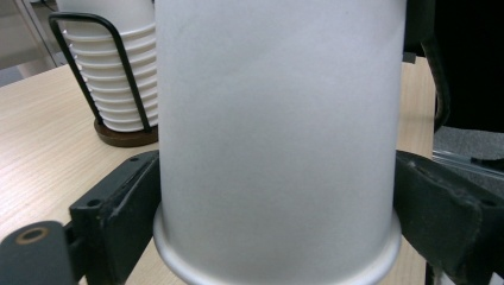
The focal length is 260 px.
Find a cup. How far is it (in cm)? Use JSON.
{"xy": [273, 132], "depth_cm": 5.4}
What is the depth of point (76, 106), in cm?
34.7
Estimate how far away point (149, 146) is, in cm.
27.5
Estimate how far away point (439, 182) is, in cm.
6.8
